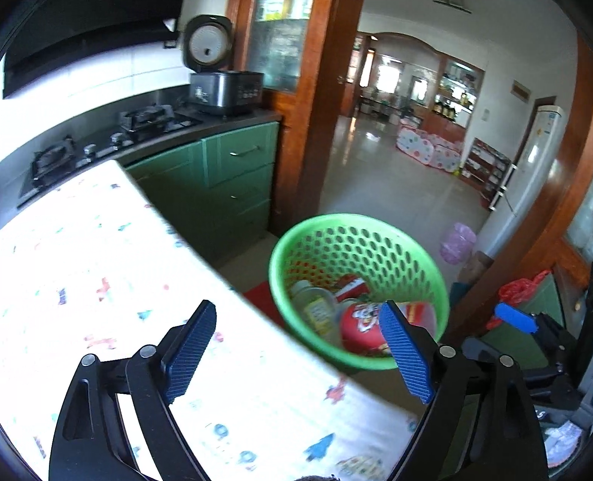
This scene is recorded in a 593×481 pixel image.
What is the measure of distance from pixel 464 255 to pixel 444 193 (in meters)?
1.416

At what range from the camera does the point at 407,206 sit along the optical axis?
2054 mm

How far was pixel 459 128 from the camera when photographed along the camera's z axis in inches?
124.48

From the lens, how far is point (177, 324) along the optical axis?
0.202 m

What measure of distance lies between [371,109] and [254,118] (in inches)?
202.91

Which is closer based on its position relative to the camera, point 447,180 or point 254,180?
point 254,180

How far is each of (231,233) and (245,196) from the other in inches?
7.72

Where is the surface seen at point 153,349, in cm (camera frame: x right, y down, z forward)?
(-5.1, 3.9, 6.6)

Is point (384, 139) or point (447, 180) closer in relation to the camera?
point (447, 180)

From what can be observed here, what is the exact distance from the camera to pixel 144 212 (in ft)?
1.041

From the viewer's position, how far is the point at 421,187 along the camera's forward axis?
2.456 metres

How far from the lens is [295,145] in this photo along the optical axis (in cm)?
103.2

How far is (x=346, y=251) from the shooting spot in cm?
44.4

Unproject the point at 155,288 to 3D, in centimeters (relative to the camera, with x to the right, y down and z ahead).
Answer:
(-15.9, 5.4, 22.6)

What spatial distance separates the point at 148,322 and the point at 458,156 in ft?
13.955

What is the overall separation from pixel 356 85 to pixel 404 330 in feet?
18.568

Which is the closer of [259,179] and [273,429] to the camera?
[273,429]

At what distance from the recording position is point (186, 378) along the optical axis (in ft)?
0.228

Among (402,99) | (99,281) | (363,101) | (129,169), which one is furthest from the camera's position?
(363,101)

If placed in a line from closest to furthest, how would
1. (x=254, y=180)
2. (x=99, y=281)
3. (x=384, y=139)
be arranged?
(x=99, y=281) < (x=254, y=180) < (x=384, y=139)

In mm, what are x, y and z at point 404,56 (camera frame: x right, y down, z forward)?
(2274, -3903, 3406)

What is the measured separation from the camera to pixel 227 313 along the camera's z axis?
0.731 feet

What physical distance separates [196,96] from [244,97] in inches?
8.27
